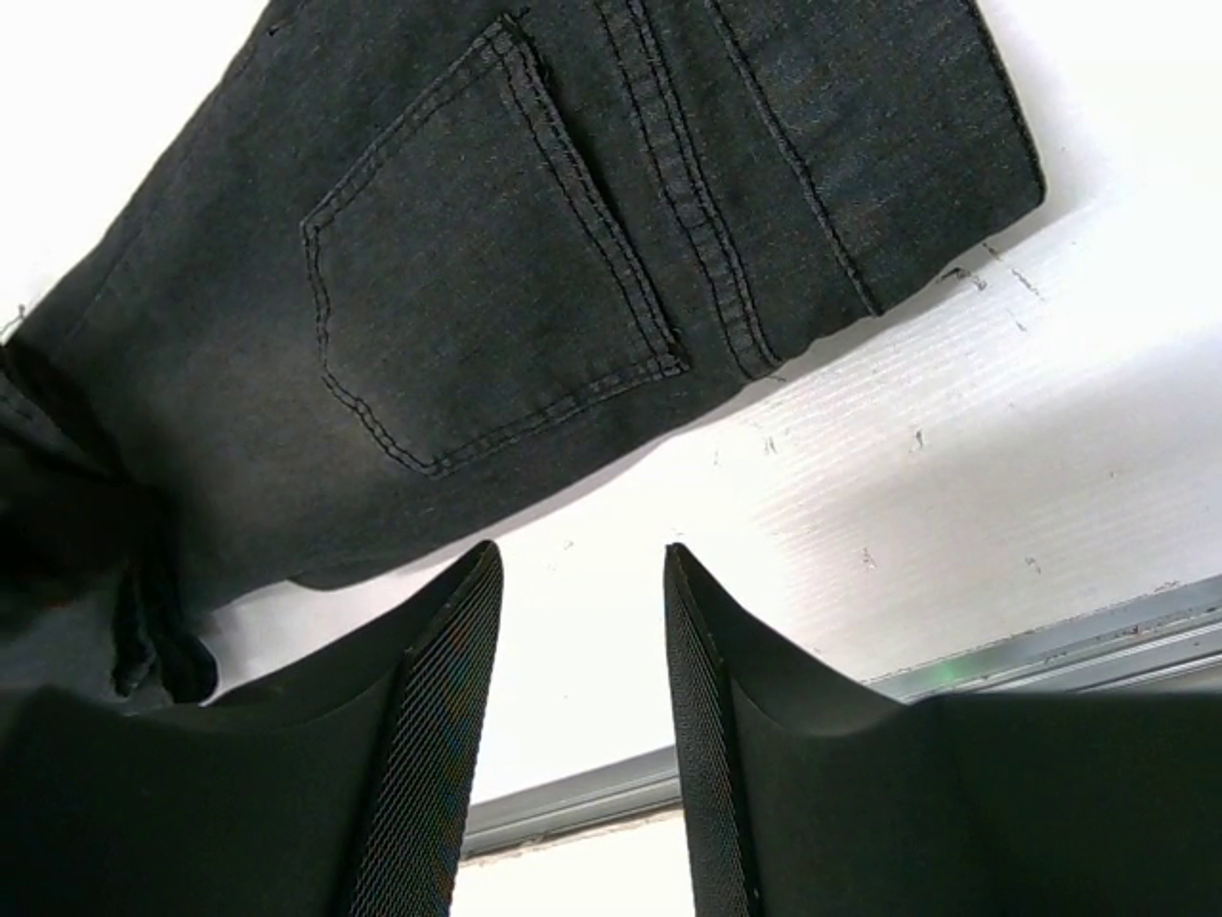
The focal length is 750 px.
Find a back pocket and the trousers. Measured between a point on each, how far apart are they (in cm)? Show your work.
Back pocket: pixel (485, 300), depth ~ 26.2 cm
Trousers: pixel (455, 249), depth ~ 25.8 cm
Gap across the image ~ 2.0 cm
Depth gap = 26.2 - 25.8 = 0.4 cm
Distance = sqrt(gap across the image**2 + depth gap**2) = sqrt(2.0**2 + 0.4**2) = 2.0 cm
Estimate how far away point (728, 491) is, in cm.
28.9
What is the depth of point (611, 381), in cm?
26.1
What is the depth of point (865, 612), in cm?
28.7
